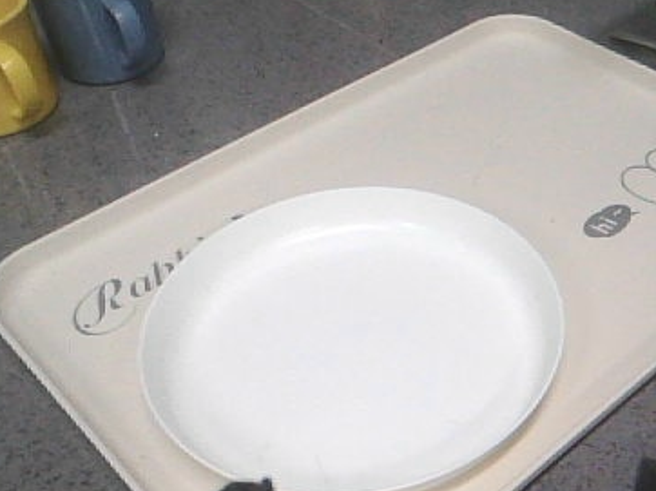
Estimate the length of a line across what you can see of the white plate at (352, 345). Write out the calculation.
Real span ≈ 18.0 cm
Opposite edges: (142, 346), (560, 346)
Span in the image = 560 − 142 = 418 px
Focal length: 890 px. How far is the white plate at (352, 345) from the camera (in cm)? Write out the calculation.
Depth = focal length × real span ÷ span in the image = 890 × 18.0 ÷ 418 = 38.3 cm
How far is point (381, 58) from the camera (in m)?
0.58
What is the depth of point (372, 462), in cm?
35.7
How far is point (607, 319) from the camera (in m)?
0.41
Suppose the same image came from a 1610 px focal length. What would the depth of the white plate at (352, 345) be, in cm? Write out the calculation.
Depth = focal length × real span ÷ span in the image = 1610 × 18.0 ÷ 418 = 69.3 cm
